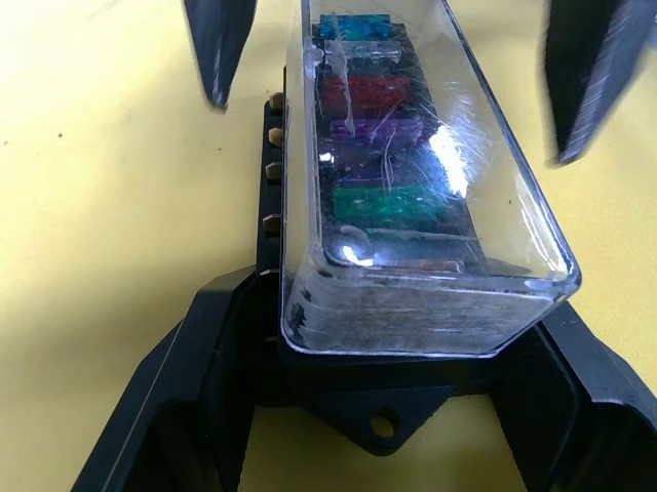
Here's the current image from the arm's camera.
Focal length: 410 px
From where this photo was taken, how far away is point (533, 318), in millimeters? Depth: 63 millimeters.
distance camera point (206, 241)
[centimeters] About 11.8 centimeters.
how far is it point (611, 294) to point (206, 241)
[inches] They're about 4.3 inches apart.
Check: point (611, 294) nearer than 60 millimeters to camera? No
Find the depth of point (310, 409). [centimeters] 7.8 centimeters or so.
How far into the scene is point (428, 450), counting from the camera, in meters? That's 0.085 meters.
